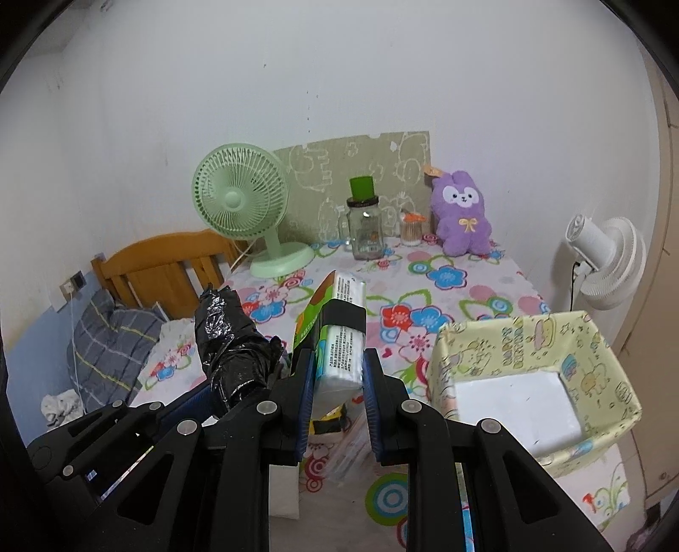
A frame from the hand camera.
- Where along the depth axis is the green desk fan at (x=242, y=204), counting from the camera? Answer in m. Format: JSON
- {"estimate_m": 0.470}
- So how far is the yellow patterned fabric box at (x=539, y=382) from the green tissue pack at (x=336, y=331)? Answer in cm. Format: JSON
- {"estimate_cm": 28.8}
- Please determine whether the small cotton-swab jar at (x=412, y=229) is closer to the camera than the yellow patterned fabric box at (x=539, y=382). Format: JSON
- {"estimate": false}
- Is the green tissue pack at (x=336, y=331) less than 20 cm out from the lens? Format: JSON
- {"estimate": true}
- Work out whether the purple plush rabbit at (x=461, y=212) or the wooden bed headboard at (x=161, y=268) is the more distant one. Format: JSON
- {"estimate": "wooden bed headboard"}
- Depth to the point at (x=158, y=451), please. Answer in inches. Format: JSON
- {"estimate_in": 2.0}
